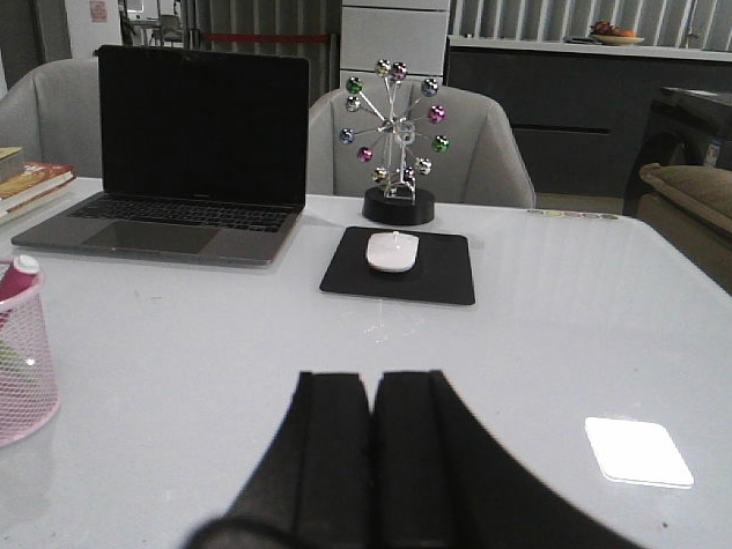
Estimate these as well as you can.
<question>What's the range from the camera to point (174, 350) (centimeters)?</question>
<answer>48.1 centimeters from the camera.</answer>
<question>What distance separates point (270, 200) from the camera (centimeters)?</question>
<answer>The depth is 82.8 centimeters.</answer>
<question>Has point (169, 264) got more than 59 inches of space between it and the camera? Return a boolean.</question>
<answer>false</answer>
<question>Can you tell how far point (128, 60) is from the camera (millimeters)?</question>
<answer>Its depth is about 792 millimeters.</answer>
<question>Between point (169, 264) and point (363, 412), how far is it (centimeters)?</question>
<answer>Somewhere around 58.0 centimeters.</answer>
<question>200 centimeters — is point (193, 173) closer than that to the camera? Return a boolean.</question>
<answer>true</answer>
